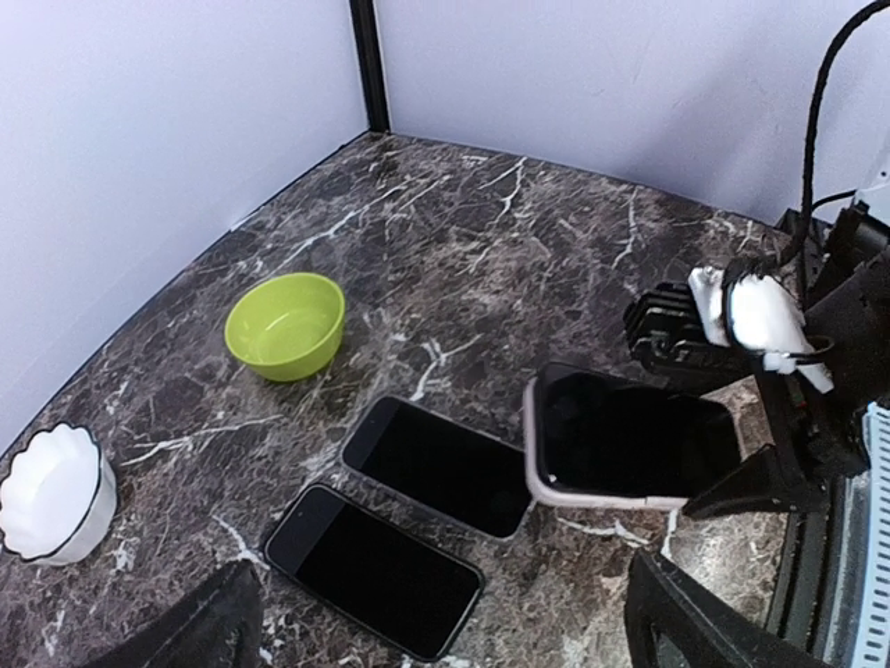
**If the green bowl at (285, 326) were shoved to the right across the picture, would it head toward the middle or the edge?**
The middle

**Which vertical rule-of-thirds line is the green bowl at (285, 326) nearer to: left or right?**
Left

